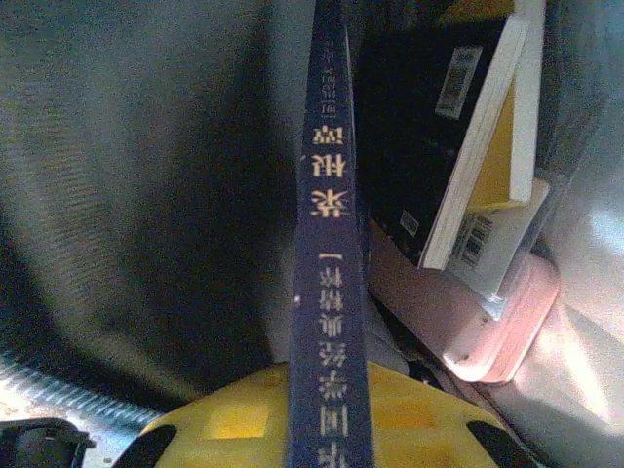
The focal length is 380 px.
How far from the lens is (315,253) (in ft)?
0.221

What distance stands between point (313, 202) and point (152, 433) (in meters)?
0.047

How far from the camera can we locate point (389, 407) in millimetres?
69

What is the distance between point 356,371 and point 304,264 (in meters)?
0.020

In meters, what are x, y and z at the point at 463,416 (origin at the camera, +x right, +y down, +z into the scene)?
(0.025, 0.031, 0.064)

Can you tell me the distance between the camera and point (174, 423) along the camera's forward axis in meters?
0.063

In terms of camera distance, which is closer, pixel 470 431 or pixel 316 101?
pixel 470 431

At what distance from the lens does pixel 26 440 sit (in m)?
0.371

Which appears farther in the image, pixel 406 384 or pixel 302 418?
pixel 406 384

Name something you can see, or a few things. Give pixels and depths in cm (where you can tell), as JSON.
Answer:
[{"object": "thin navy book", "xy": [330, 292], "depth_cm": 6.4}, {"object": "black book", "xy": [439, 127]}, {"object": "barcode", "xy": [475, 242]}]

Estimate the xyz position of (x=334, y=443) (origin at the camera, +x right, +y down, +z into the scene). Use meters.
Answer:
(0.003, 0.028, 0.051)

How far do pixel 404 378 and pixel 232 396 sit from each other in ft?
0.114

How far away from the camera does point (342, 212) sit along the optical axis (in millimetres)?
72

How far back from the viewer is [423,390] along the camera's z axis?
0.240ft

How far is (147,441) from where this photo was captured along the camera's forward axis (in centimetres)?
5.8

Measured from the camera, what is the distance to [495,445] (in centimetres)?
5.6

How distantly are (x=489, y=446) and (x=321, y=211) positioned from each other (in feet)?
0.152
